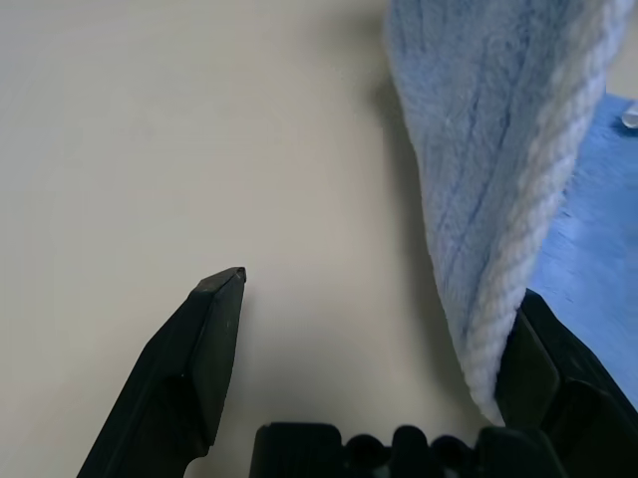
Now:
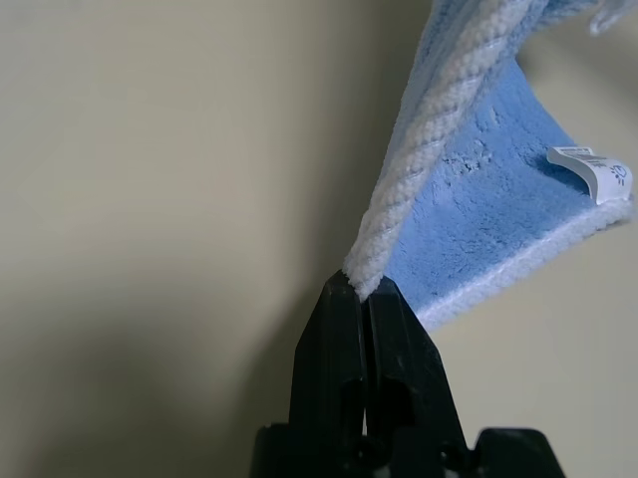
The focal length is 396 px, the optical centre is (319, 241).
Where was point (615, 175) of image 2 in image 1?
out of view
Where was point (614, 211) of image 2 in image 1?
out of view
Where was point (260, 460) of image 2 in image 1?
on the gripper
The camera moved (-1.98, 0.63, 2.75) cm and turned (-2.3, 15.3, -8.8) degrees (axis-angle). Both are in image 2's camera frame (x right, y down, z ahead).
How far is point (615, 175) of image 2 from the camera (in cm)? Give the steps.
Same point in image 1: out of view, so can't triangulate
Depth ≈ 14.4 cm
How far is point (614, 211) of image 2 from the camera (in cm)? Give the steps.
Same point in image 1: out of view, so can't triangulate
Depth ≈ 14.5 cm
